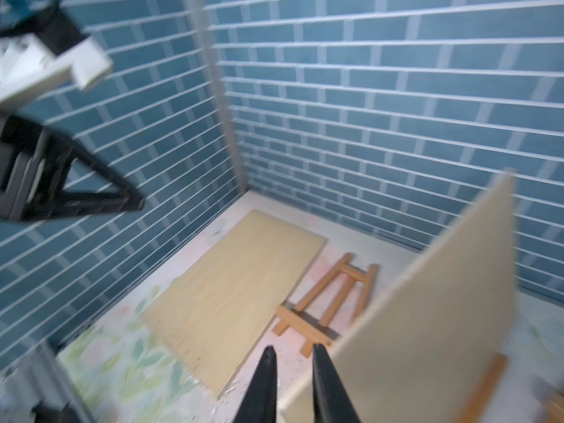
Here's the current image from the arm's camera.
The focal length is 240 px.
distance between point (563,400) and point (465,53) (cm):
57
est. distance point (120,290) to point (397,239) (cm):
86
depth of point (170,74) (cm):
67
proximity winner point (235,325) vs point (120,290):
point (235,325)
point (397,239) behind point (465,53) (depth) (cm):
31
point (108,393) depth value (cm):
51
direct distance point (170,74)–point (235,325) (cm):
64
